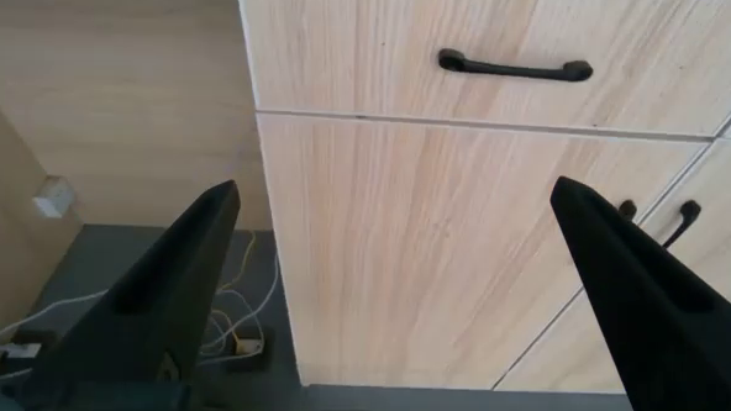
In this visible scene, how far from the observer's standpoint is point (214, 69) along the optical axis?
34.45 inches

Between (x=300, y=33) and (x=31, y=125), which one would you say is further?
(x=31, y=125)

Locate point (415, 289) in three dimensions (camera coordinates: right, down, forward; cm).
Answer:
(8.0, 13.5, 66.0)

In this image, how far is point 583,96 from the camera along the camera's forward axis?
15.38 inches

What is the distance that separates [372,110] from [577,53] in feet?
0.609

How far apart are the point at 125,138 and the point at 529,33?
0.986m

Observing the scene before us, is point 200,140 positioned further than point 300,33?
Yes

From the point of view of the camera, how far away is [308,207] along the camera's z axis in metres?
0.507

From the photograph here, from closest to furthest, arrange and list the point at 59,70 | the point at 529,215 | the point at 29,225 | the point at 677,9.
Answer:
the point at 677,9, the point at 529,215, the point at 59,70, the point at 29,225

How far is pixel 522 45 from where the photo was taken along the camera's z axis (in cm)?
34.9

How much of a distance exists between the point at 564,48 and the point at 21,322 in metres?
1.306

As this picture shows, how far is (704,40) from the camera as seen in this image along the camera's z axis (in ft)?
1.157

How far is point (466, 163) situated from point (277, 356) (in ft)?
2.570

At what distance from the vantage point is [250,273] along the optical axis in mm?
1130

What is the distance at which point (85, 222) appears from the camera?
124.4 centimetres

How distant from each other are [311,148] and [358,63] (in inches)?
4.31

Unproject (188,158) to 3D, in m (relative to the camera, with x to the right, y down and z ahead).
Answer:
(-0.452, -0.119, 1.060)

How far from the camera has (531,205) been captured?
1.669 ft

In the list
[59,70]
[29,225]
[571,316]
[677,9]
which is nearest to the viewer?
[677,9]

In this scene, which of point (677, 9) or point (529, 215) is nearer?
point (677, 9)

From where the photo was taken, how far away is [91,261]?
44.33 inches

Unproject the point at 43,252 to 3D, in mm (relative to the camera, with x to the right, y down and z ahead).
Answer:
(-871, 127, 1126)

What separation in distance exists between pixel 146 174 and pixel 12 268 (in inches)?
15.12
